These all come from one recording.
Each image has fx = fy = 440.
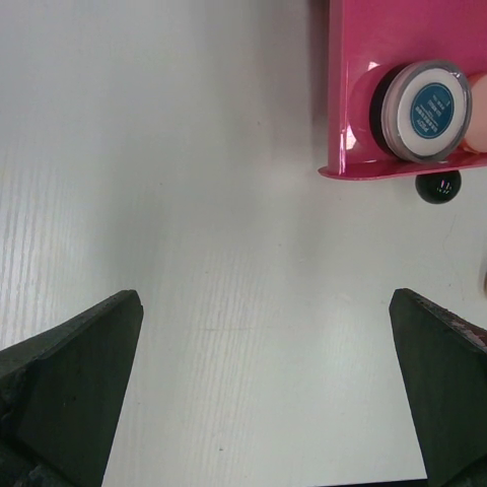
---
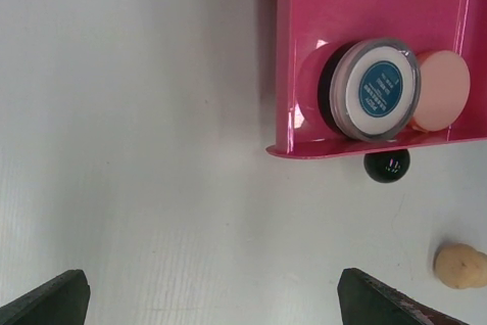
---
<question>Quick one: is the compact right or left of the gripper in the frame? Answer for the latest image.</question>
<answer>Right.</answer>
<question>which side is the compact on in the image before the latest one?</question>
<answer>Right.</answer>
